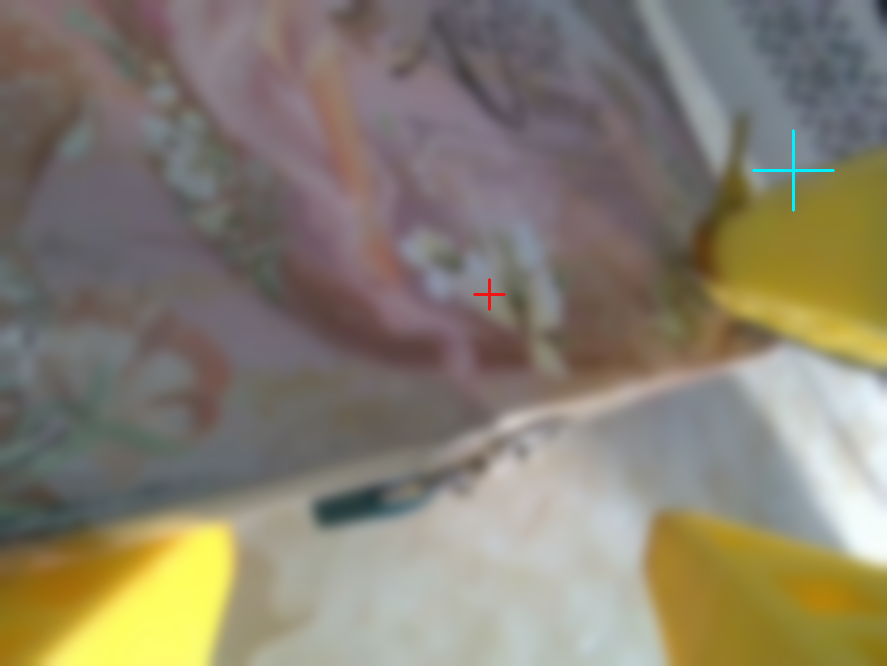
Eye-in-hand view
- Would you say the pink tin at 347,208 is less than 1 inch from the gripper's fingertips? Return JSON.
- {"estimate": false}
